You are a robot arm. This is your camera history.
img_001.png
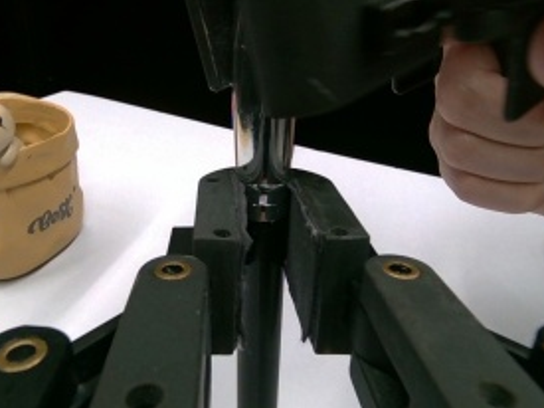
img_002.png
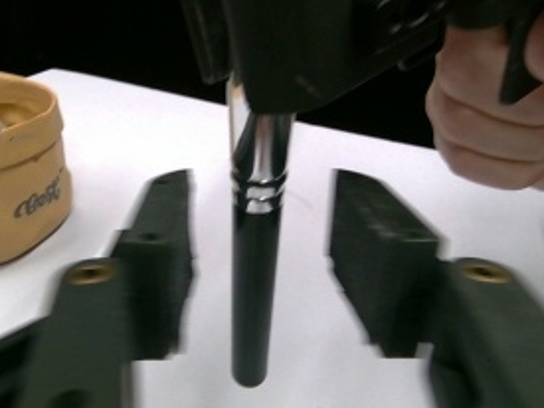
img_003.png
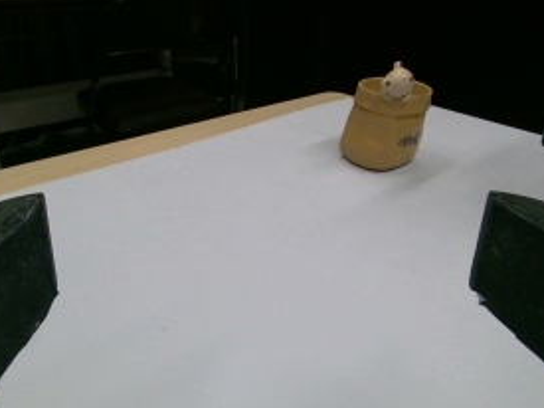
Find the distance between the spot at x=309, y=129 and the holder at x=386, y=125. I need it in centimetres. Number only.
13.8

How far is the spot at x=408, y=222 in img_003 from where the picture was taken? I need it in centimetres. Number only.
37.5

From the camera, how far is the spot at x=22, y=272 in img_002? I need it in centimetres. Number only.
22.5

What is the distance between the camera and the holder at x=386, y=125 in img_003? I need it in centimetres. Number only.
43.2

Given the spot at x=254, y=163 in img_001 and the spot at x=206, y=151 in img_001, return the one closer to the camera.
spot at x=254, y=163 in img_001

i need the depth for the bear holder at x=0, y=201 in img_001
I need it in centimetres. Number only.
20.1

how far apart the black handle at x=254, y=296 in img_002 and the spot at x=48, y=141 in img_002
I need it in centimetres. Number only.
16.7

